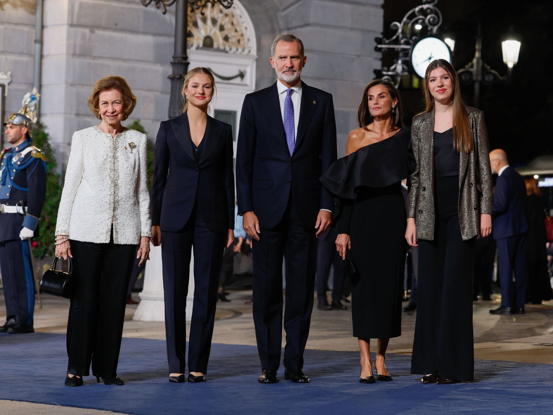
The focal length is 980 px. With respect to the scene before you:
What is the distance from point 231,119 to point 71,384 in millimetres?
11321

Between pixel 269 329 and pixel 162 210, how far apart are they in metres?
1.06

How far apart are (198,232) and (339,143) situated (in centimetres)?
1131

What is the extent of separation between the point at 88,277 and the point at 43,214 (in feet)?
28.9

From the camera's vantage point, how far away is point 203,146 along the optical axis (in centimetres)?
647

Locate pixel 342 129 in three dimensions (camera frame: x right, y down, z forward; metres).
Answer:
(1.20, -1.41, 17.64)

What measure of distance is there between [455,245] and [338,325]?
14.7 feet

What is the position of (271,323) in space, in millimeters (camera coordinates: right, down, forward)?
(-30, 756, 6403)

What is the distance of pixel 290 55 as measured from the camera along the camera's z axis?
6351mm

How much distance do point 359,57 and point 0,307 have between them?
858 centimetres

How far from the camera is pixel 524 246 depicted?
1298cm

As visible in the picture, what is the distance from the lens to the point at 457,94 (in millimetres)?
6456

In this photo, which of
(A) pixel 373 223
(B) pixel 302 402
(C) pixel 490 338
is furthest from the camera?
(C) pixel 490 338

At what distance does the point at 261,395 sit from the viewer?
577 centimetres

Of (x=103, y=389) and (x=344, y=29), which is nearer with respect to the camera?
(x=103, y=389)

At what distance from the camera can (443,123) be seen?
21.3 feet

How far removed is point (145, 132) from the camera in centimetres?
1589

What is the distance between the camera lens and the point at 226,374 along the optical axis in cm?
666

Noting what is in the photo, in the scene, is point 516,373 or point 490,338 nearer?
point 516,373

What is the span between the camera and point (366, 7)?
18092mm

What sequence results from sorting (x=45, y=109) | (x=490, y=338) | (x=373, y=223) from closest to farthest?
(x=373, y=223) → (x=490, y=338) → (x=45, y=109)

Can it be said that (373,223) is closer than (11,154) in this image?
Yes

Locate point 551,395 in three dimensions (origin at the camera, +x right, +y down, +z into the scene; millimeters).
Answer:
(1614, 1099, 5736)
